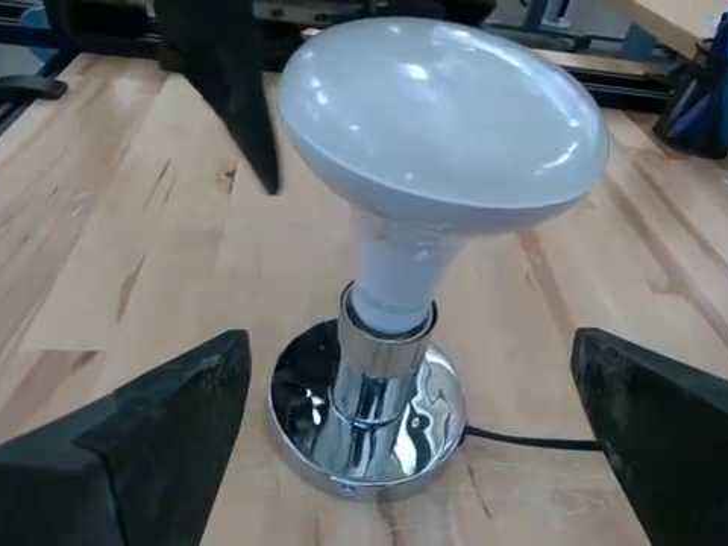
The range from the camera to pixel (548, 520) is 0.224 metres.
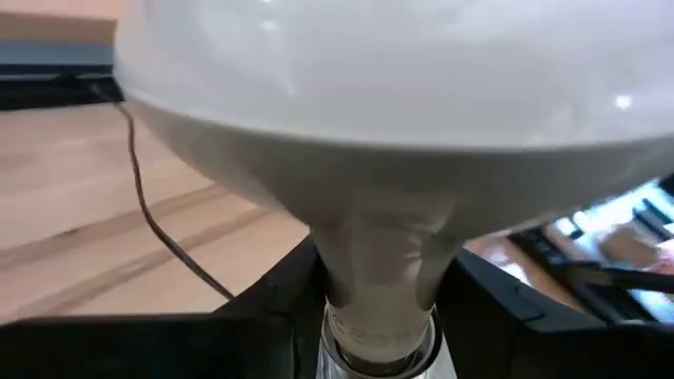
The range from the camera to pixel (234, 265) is 0.311 metres.
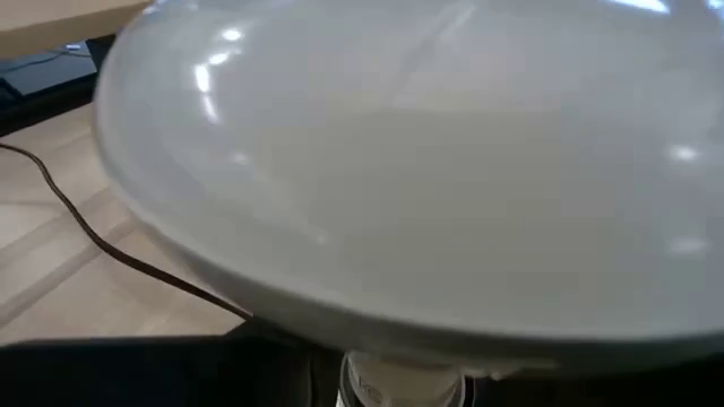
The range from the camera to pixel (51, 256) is 0.240 metres.
